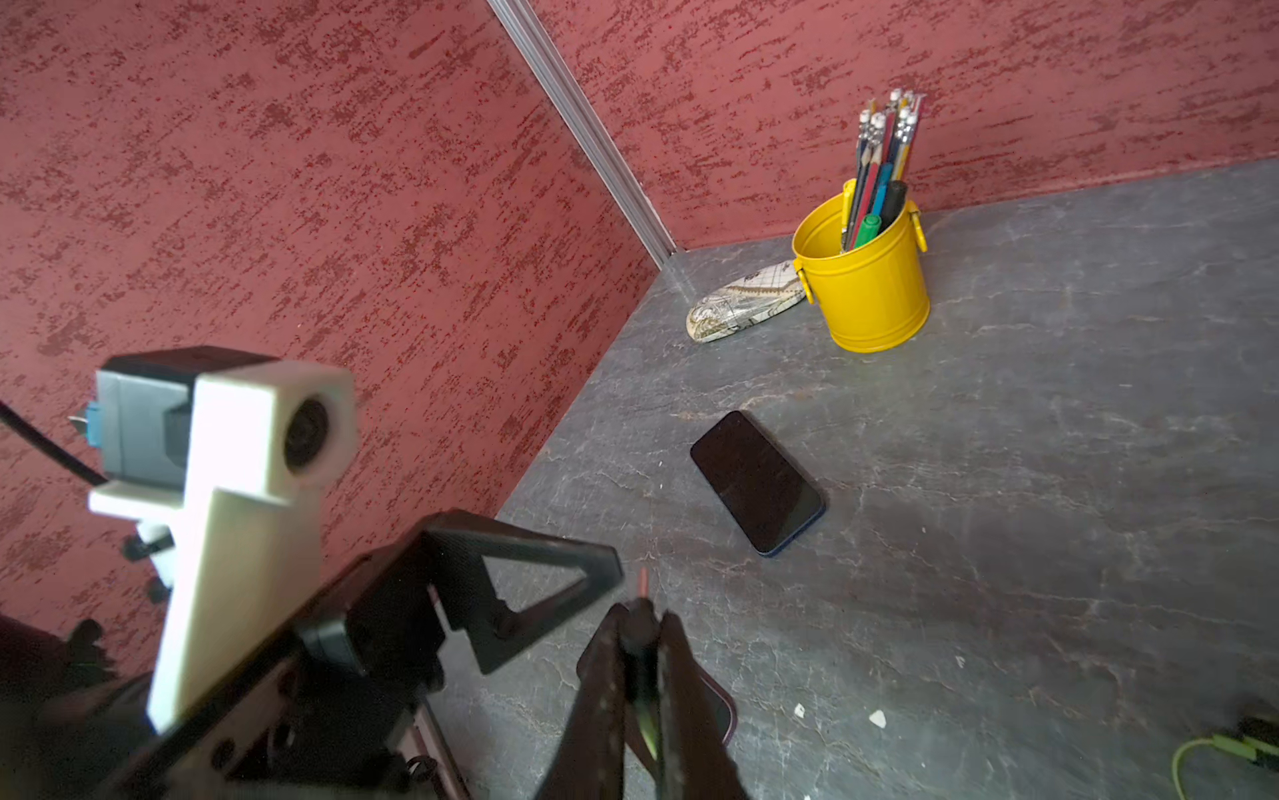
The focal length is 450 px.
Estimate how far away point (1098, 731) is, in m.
0.228
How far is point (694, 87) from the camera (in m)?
0.578
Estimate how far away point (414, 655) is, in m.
0.170
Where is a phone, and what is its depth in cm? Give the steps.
Position in the image: (775, 504)
Opposite edges: (726, 505), (784, 456)
Size in the image = √((784 − 726)² + (505 − 456)²) = 76 px
Real size ≈ 6.9 cm
Depth = focal length × real size ÷ size in the image = 450 × 6.9 ÷ 76 = 40.9 cm
